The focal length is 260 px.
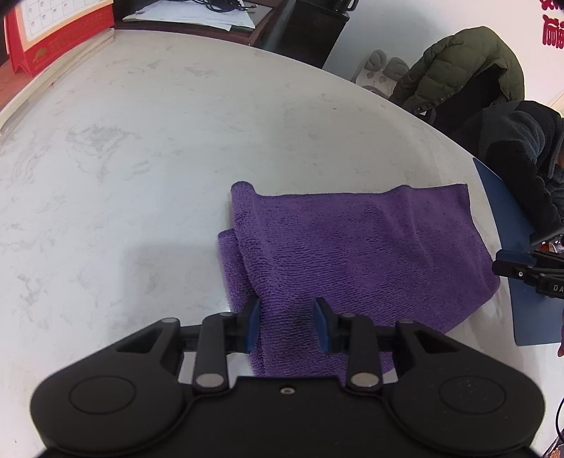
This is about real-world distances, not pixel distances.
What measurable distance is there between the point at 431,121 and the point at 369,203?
3.326ft

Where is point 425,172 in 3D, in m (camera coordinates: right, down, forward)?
(0.202, -0.104, 0.334)

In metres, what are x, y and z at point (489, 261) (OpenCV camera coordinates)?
(0.273, 0.024, 0.277)

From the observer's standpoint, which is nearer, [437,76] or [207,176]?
[207,176]

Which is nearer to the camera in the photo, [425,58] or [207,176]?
[207,176]

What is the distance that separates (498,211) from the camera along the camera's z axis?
15.32 inches

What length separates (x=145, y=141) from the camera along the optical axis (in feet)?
0.688

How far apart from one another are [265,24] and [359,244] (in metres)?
0.633

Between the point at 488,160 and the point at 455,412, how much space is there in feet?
2.481

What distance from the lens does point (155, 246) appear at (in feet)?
0.584

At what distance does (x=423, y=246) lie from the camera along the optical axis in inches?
9.64

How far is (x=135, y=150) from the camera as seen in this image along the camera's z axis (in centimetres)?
20.3

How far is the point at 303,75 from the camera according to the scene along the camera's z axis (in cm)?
34.1

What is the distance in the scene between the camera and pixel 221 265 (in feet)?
0.620

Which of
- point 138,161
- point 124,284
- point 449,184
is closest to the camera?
point 124,284

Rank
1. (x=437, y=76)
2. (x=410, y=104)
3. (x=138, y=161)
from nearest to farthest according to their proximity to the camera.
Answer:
(x=138, y=161) → (x=437, y=76) → (x=410, y=104)

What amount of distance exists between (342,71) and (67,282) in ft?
6.408

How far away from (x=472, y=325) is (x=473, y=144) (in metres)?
0.746

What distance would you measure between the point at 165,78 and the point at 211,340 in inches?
12.59

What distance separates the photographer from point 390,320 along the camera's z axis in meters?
0.196

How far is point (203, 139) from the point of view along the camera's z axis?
231mm

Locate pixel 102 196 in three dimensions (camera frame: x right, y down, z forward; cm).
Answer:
(-15.3, -3.9, 17.6)

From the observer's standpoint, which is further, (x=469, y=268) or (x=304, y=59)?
(x=304, y=59)
